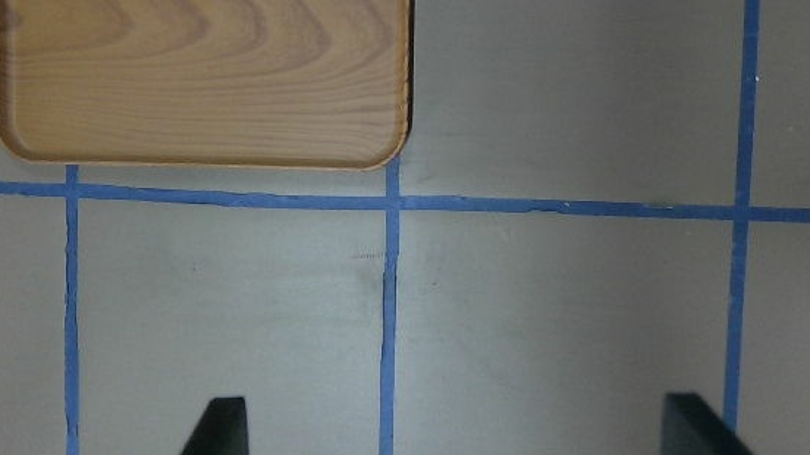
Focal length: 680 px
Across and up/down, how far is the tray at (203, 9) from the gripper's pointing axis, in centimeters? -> Left: 15 centimeters / up: 14 centimeters.
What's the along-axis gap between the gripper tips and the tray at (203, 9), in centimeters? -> Roughly 35 centimeters.
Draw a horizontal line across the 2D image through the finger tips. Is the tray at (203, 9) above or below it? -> Above.
